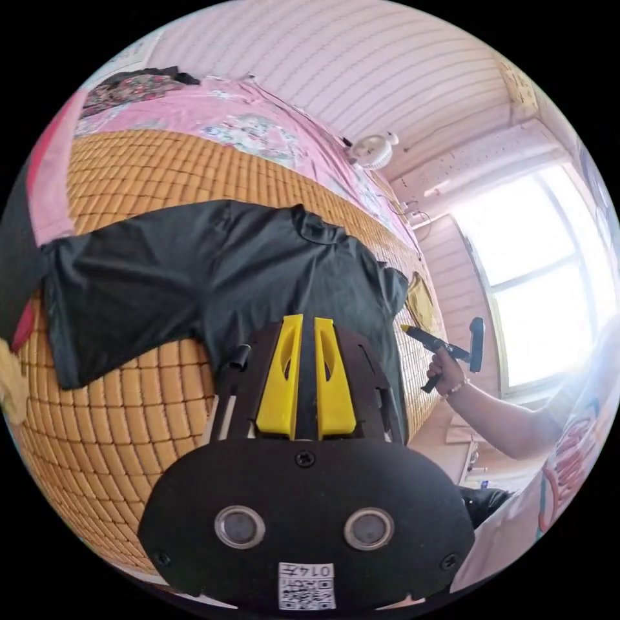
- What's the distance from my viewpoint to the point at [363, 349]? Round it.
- 9 cm
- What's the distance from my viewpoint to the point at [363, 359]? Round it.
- 9 cm
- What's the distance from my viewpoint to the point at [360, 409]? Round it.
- 7 cm
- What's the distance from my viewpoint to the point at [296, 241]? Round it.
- 32 cm
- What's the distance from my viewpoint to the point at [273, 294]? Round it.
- 26 cm
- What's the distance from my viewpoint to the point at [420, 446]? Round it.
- 120 cm
